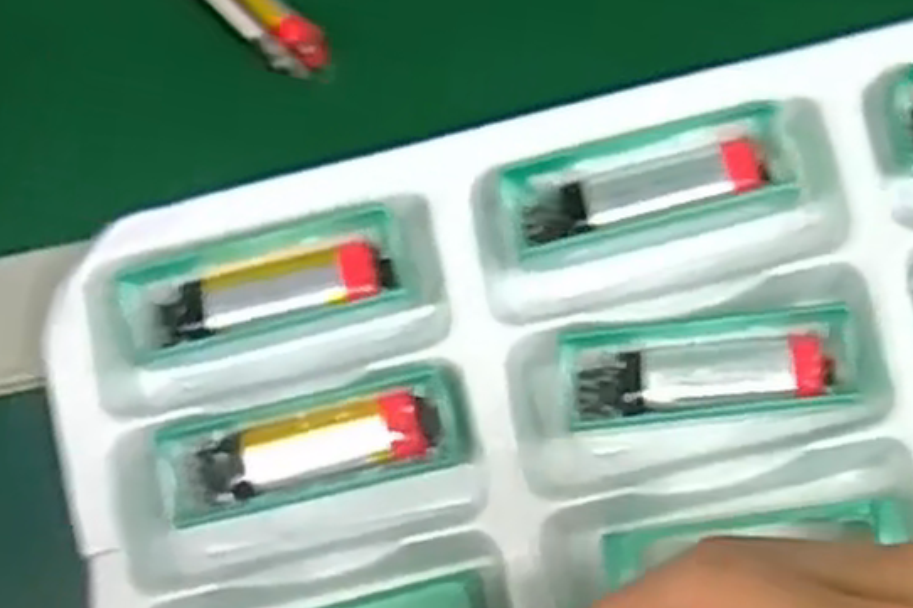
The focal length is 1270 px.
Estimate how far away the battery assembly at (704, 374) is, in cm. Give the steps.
Edges: (573, 389), (837, 361)
True size ≈ 7.3 cm
Size in pixels = √((837 − 573)² + (389 − 361)²) = 265 px
Depth = focal length × true size / size in pixels = 1270 × 7.3 / 265 = 35.0 cm
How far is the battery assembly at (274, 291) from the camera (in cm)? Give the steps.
Edges: (154, 318), (391, 263)
True size ≈ 6.9 cm
Size in pixels = √((391 − 154)² + (318 − 263)²) = 243 px
Depth = focal length × true size / size in pixels = 1270 × 6.9 / 243 = 36.1 cm
